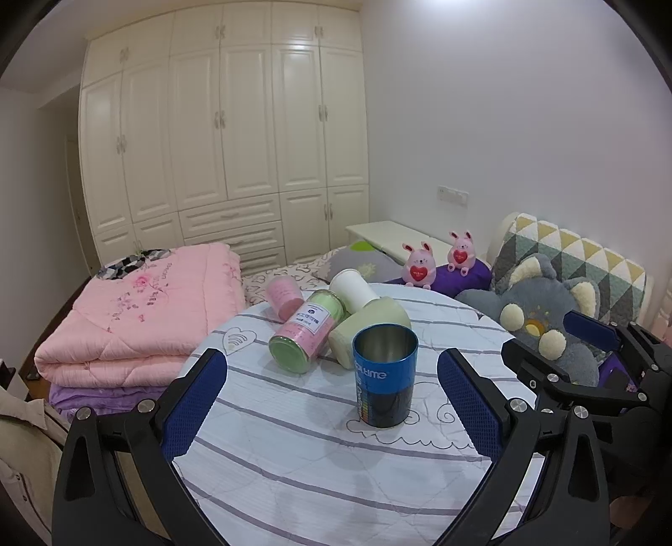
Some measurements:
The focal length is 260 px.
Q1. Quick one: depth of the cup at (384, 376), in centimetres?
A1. ~22.2 cm

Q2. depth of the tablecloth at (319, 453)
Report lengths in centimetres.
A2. ~22.9 cm

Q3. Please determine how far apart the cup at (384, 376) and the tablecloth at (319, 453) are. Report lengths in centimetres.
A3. ~11.5 cm

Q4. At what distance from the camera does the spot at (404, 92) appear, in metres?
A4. ~1.397 m

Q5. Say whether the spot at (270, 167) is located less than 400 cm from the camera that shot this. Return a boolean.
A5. true

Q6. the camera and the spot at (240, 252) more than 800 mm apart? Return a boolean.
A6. true

